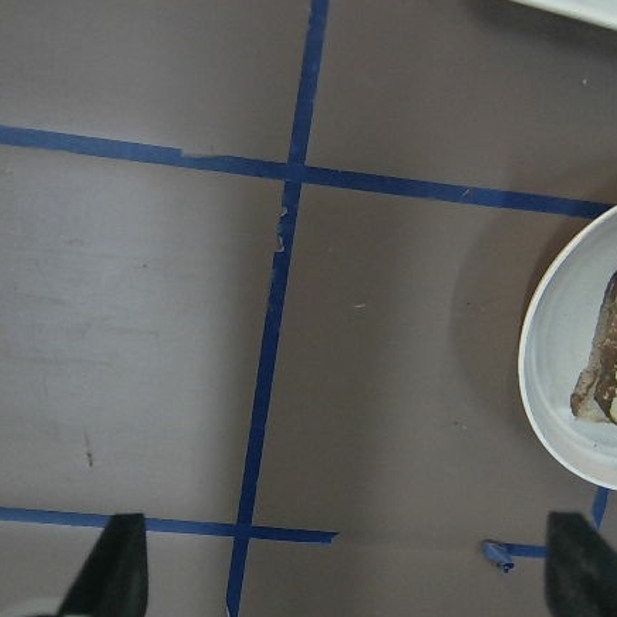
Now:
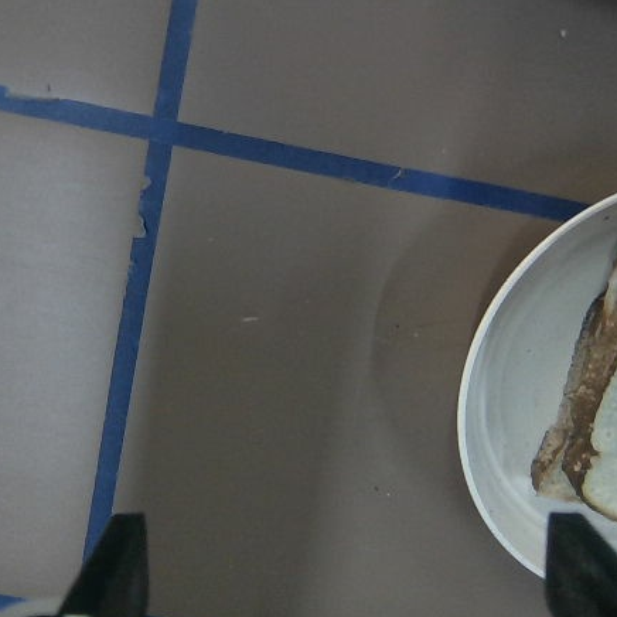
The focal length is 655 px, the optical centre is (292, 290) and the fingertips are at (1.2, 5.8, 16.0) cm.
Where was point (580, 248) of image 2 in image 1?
[602, 238]
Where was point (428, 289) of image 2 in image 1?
[490, 274]
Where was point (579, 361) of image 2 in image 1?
[603, 320]
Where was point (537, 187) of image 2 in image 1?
[569, 194]
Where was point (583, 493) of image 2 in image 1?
[611, 414]
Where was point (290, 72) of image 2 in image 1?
[386, 124]
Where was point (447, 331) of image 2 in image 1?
[505, 305]
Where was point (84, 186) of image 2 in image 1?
[239, 217]
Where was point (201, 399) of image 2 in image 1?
[325, 367]
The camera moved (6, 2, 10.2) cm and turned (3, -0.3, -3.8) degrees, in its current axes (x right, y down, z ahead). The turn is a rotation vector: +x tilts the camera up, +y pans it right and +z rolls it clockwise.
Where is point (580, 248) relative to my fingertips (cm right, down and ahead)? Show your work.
In image 1: (602, 238)
Lens distortion: small
Corrected for the turn = (602, 238) rotated by (-3, 0.3, 3.8) degrees = (607, 293)
Disparity in y = 293 - 248 = 45 px
Pixels from centre = 293 - 290 = 3 px
Depth = (focal length × move down - pixels from centre × move ahead) / disparity = (655 × 2 - 3 × 10.2) / 45 = (1310 - 30.6) / 45 = 1279.4 / 45 = 28.4 cm
Right of the camera = (x - centre x) × depth / focal length = (580 - 292) × 28.4 / 655 = 12.5 cm
Down from the camera = (y - centre y) × depth / focal length = (248 - 290) × 28.4 / 655 = -1.8 cm
From the fingertips = (right, down, depth) - fingertips = (12.5, -1.8, 28.4) - (1.2, 5.8, 16.0) = (11.3, -7.6, 12.4) cm
If I closed now, would that point be between the fingertips? no
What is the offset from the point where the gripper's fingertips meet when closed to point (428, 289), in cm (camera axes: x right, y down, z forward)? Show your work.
In image 1: (490, 274)
Lens distortion: small
Corrected for the turn = (490, 274) rotated by (-3, 0.3, 3.8) degrees = (493, 322)
Disparity in x = 493 - 428 = 65 px
Pixels from centre = 493 - 292 = 201 px
Depth = (focal length × move right - pixels from centre × move ahead) / disparity = (655 × 6 - 201 × 10.2) / 65 = (3930 - 2050.2) / 65 = 1879.8 / 65 = 28.9 cm
Right of the camera = (x - centre x) × depth / focal length = (428 - 292) × 28.9 / 655 = 6.0 cm
Down from the camera = (y - centre y) × depth / focal length = (289 - 290) × 28.9 / 655 = 0.0 cm
From the fingertips = (right, down, depth) - fingertips = (6.0, 0.0, 28.9) - (1.2, 5.8, 16.0) = (4.8, -5.8, 12.9) cm
If I closed now, would that point be between the fingertips? no
